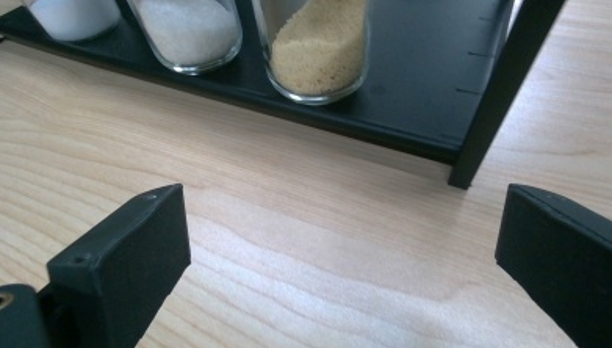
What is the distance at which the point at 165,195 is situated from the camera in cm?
8.4

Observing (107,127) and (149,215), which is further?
(107,127)

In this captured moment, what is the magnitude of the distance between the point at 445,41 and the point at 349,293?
17.9cm

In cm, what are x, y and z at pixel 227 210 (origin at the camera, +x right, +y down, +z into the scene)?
(-3.9, 1.9, 17.2)

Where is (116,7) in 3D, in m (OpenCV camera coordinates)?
(-0.152, -0.134, 0.275)

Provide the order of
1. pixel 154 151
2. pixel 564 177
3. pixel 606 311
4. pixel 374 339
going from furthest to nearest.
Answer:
pixel 154 151
pixel 564 177
pixel 374 339
pixel 606 311

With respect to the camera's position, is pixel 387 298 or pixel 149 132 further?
pixel 149 132

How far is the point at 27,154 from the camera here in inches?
8.23

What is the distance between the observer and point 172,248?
0.283 feet

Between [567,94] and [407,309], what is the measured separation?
6.76 inches

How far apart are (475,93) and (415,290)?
119mm

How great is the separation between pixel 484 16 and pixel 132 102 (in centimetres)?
25.5

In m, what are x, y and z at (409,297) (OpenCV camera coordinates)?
(0.042, 0.050, 0.138)

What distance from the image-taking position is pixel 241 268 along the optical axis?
0.152 metres

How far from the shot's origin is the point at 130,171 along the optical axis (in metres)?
0.193

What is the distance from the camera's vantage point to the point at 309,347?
130 mm

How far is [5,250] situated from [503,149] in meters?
0.259

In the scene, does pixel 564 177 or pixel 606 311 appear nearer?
pixel 606 311

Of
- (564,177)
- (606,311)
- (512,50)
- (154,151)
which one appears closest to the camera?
(606,311)

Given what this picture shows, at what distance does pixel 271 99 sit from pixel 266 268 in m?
0.097

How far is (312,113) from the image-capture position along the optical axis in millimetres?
189

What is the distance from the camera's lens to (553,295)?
0.075 meters

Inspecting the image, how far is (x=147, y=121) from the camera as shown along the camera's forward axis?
219mm
